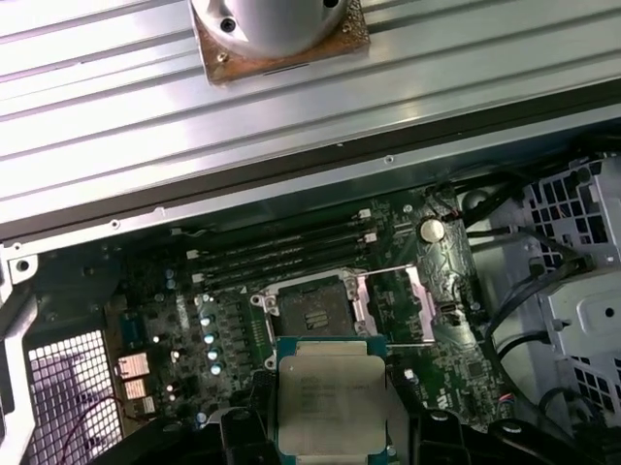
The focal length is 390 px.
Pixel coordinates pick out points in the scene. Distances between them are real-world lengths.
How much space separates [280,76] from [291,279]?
0.191 meters

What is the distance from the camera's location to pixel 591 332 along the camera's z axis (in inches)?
9.61

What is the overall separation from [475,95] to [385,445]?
1.047 feet

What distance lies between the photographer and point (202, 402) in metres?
0.325

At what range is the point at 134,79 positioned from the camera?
363mm

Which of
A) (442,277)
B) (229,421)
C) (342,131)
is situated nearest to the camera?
(229,421)

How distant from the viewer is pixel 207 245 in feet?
1.091

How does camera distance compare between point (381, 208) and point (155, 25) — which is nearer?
point (381, 208)

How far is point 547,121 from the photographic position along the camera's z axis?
185 millimetres

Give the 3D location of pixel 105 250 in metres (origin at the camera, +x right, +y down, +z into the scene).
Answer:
(-0.142, 0.010, 0.268)

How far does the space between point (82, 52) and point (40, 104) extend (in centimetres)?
6.4

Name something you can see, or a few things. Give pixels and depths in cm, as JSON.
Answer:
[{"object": "cpu cover", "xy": [422, 308], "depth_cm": 28.1}]

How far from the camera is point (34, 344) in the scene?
0.740 ft

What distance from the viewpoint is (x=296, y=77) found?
362mm

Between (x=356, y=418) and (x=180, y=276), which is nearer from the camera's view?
(x=356, y=418)

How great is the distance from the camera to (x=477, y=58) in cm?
35.8

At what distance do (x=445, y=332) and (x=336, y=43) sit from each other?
27.9 centimetres

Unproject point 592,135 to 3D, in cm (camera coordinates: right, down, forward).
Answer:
(19.8, -7.1, 26.5)
